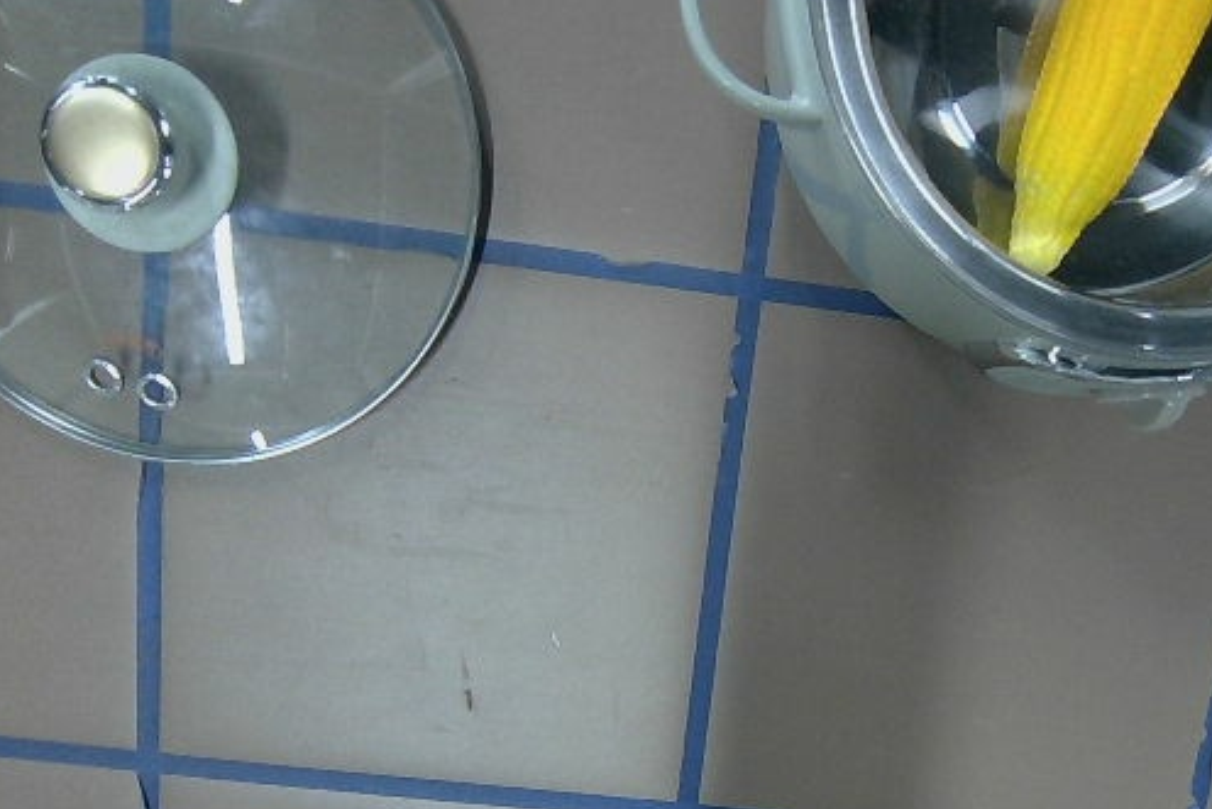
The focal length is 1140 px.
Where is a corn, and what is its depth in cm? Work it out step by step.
Location: (1125, 47)
Endpoints: (1038, 88), (1148, 142)
Span in pixels = √((1148 - 1038)² + (142 - 88)²) = 123 px
True span ≈ 4.3 cm
Depth = focal length × true span / span in pixels = 1140 × 4.3 / 123 = 39.9 cm
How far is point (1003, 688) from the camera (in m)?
0.519
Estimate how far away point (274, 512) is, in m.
0.485
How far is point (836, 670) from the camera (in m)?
0.513
